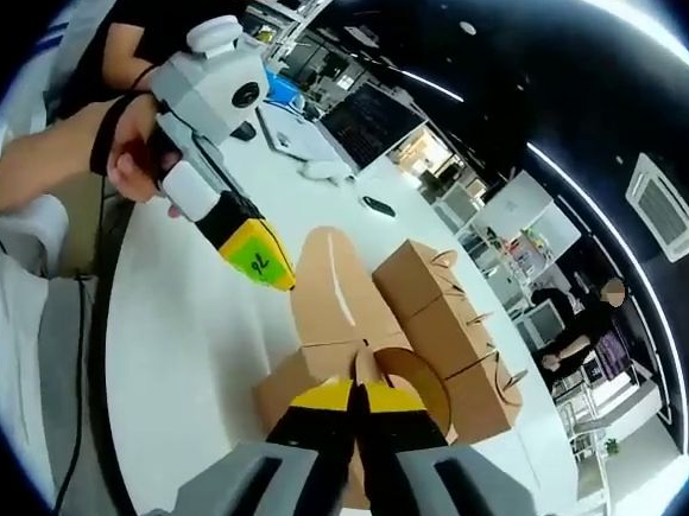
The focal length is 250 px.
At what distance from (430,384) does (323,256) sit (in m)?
0.11

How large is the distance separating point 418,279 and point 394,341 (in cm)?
17.4

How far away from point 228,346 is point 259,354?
1.06 inches

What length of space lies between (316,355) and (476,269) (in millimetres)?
1053

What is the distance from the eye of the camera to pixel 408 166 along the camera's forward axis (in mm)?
4923

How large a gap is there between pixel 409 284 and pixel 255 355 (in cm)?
22.5

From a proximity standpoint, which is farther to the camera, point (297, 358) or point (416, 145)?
point (416, 145)

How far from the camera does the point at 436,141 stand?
182.91 inches

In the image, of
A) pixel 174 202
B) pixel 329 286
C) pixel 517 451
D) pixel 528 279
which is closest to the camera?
pixel 174 202

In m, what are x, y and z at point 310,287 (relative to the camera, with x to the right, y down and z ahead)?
(-0.021, 0.019, 0.155)

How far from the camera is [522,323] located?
1962mm

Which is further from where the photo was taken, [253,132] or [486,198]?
[486,198]

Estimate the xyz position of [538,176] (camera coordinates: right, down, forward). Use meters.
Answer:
(3.862, -1.697, 3.710)

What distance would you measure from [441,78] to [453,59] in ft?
3.01

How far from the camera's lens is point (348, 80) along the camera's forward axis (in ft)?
14.71

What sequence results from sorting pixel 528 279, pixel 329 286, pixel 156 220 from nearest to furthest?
1. pixel 329 286
2. pixel 156 220
3. pixel 528 279

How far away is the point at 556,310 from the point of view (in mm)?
1706

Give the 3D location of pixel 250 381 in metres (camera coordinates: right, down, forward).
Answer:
(-0.073, 0.093, 0.164)

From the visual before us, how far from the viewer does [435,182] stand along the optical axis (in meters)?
4.85

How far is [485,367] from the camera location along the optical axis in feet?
0.77

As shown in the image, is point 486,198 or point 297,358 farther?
point 486,198

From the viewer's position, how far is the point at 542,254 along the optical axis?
9.343 feet

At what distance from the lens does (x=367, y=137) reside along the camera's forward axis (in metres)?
0.63
